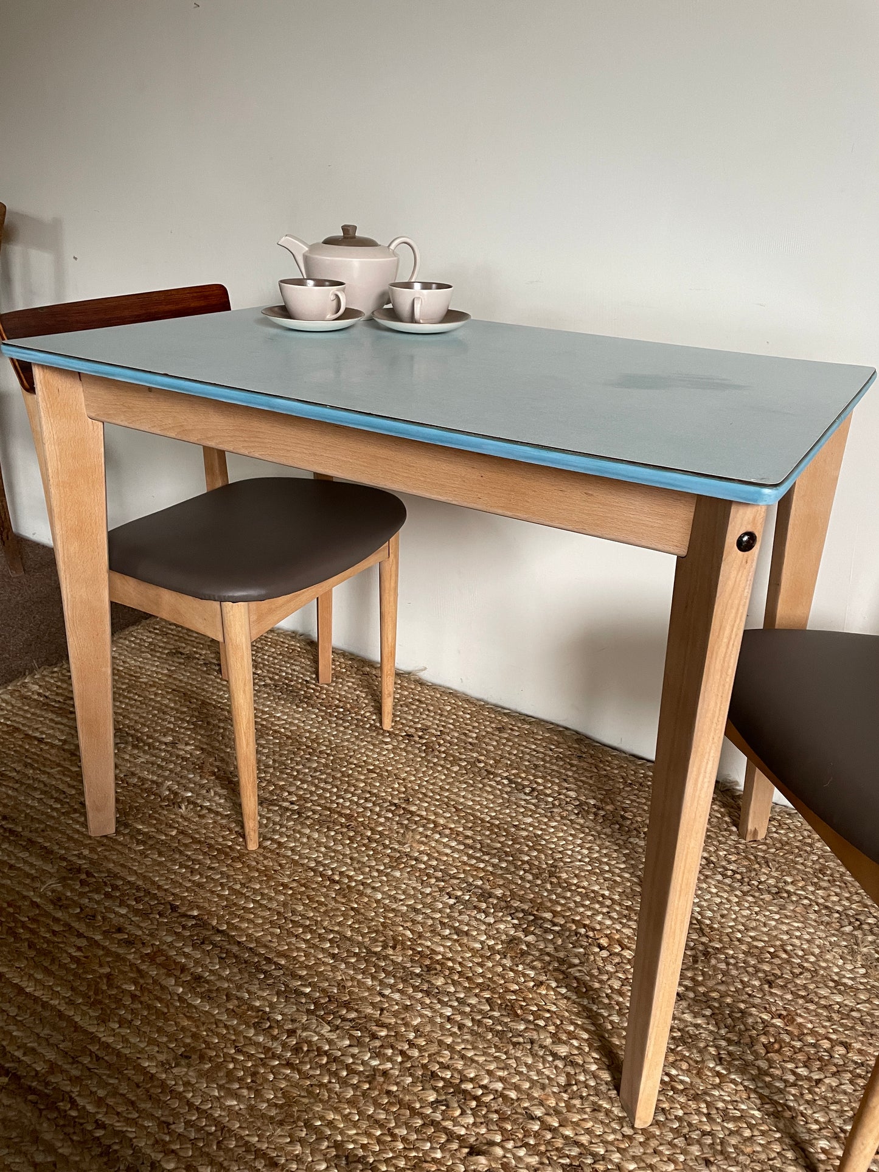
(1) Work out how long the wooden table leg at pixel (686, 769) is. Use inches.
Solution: I'd put the wooden table leg at pixel (686, 769) at 26.7in.
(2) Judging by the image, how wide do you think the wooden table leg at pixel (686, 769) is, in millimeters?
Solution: Something like 66mm.
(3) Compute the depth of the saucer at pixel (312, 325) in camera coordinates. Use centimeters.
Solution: The depth is 179.8cm.
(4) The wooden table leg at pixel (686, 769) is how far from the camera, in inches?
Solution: The wooden table leg at pixel (686, 769) sits about 53.5in away.
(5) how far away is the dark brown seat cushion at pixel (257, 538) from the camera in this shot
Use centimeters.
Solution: The depth is 186.7cm.
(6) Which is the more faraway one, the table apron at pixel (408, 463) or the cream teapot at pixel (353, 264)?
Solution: The cream teapot sits farther back.
